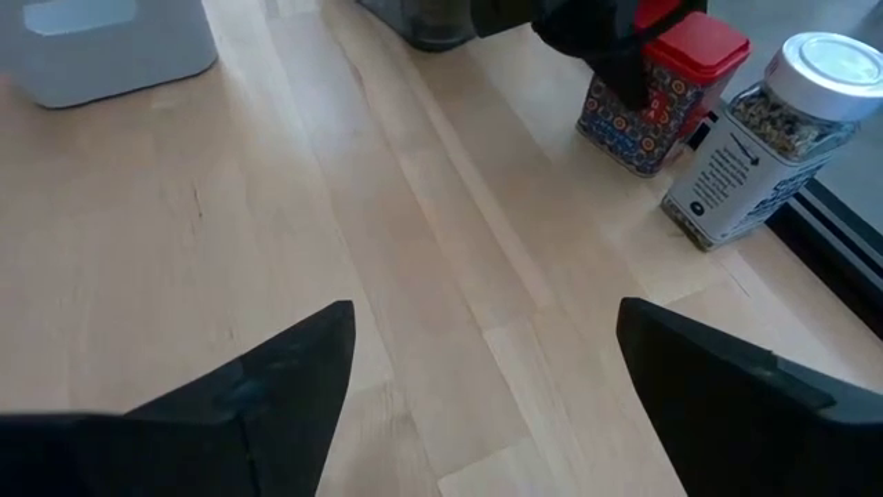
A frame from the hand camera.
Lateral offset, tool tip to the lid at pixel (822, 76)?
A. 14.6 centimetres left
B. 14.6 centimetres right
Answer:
B
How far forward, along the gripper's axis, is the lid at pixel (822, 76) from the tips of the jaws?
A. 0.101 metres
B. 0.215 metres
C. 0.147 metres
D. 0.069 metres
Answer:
A
